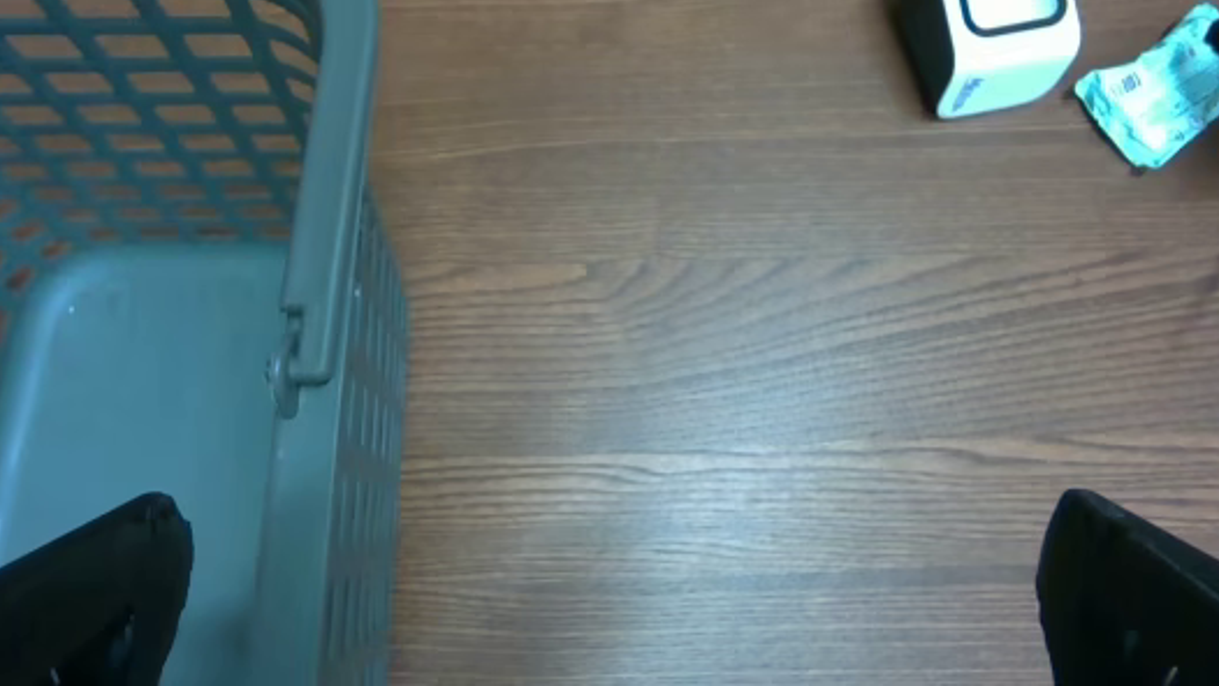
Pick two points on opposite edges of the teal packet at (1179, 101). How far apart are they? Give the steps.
Real size ≈ 6.6 cm
Edges: (1148, 51), (1199, 132)
Size in pixels = √((1199 - 1148)² + (132 - 51)²) = 96 px
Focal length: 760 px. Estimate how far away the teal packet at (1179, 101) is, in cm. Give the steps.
Distance from the camera = focal length · real size / size in pixels = 760 · 6.6 / 96 = 52.2 cm
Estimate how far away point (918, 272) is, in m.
0.495
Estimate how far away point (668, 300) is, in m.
0.488
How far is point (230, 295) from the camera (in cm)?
48.0
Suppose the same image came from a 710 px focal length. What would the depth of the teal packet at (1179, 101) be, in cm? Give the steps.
Distance from the camera = focal length · real size / size in pixels = 710 · 6.6 / 96 = 48.8 cm
